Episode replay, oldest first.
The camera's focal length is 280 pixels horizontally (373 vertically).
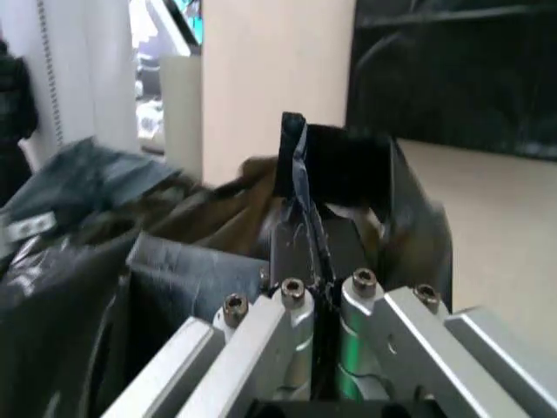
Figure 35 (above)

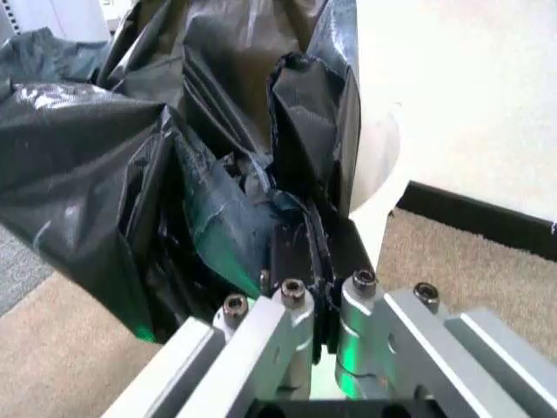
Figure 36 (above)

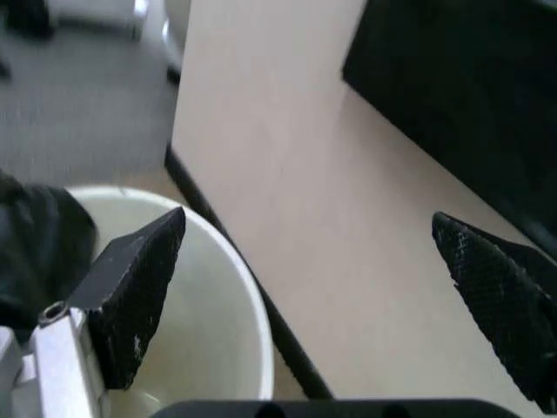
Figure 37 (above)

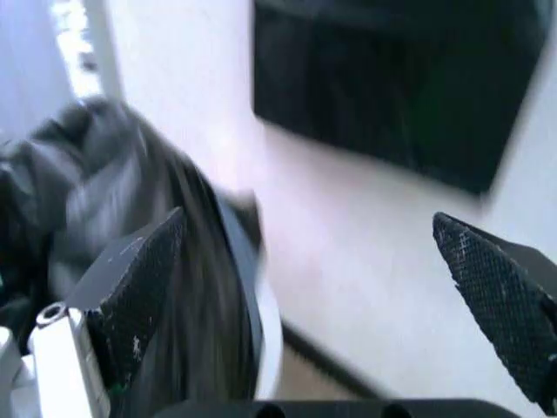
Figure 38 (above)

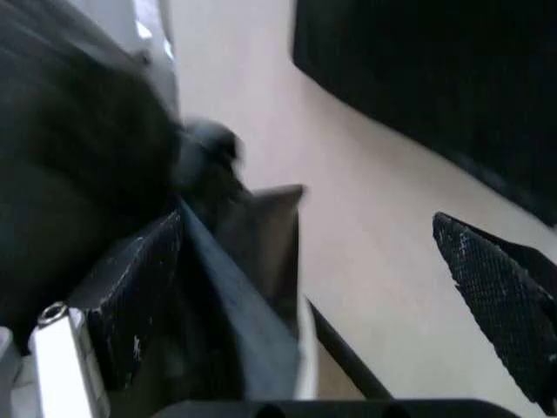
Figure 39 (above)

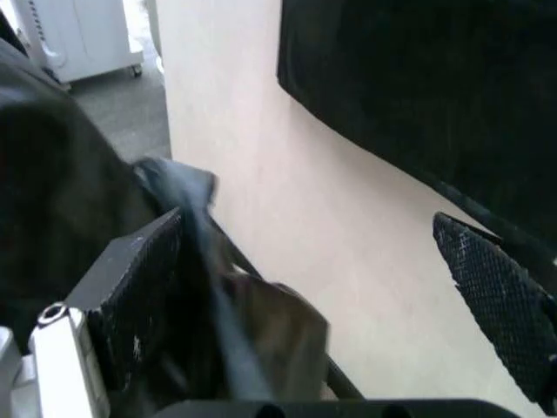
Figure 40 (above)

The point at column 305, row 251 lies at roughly 0.489 meters from the camera.
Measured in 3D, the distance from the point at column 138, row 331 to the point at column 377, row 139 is 0.254 meters.
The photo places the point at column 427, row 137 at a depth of 0.245 meters.
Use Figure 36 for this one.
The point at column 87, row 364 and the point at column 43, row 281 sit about 0.204 meters from each other.
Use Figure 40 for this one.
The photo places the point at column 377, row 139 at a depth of 0.279 meters.
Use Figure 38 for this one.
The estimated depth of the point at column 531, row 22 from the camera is 0.234 meters.
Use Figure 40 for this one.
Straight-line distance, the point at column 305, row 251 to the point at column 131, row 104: 0.971 meters.
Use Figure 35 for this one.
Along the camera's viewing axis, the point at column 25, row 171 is 1.008 meters out.
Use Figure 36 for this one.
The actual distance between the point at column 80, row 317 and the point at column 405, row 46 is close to 0.638 meters.
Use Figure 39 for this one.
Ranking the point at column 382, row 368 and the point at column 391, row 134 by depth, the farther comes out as the point at column 382, row 368.
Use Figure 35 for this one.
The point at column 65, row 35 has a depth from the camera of 0.951 meters.
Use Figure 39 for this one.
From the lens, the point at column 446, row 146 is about 0.254 meters away.
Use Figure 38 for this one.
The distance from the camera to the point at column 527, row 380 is 0.077 meters.
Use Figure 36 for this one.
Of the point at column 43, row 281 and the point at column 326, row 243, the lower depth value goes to the point at column 326, row 243.
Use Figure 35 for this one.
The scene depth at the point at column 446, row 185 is 0.415 meters.
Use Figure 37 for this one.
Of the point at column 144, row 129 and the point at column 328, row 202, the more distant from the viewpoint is the point at column 144, row 129.
